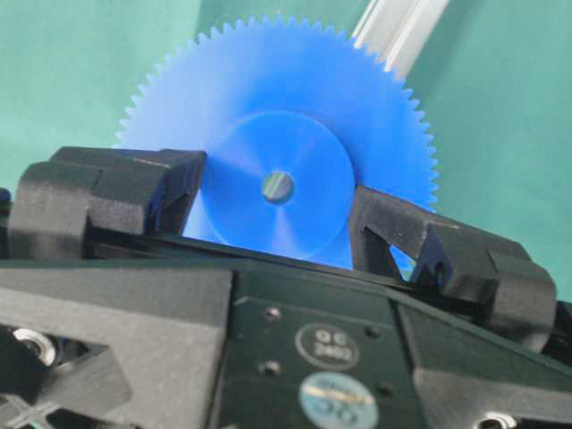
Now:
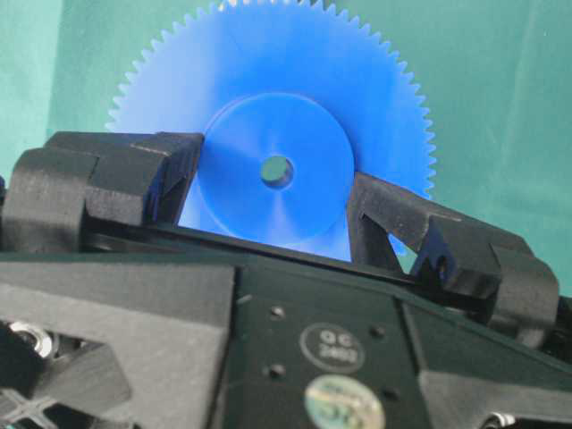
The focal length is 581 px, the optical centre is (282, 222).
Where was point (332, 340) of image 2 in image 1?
moved
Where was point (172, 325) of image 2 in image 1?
moved
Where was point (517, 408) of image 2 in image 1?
moved
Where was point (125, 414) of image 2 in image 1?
moved
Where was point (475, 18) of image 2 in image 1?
out of view
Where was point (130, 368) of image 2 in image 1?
moved
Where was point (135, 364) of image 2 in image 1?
moved
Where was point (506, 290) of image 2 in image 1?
moved
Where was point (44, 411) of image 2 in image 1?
moved
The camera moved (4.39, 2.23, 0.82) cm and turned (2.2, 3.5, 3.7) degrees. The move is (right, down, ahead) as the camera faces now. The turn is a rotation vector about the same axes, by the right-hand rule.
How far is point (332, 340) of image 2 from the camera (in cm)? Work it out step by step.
In image 1: it moved, so can't triangulate
Estimated depth ≈ 8.7 cm
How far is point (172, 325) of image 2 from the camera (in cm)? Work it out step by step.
In image 1: it moved, so can't triangulate
Estimated depth ≈ 8.7 cm
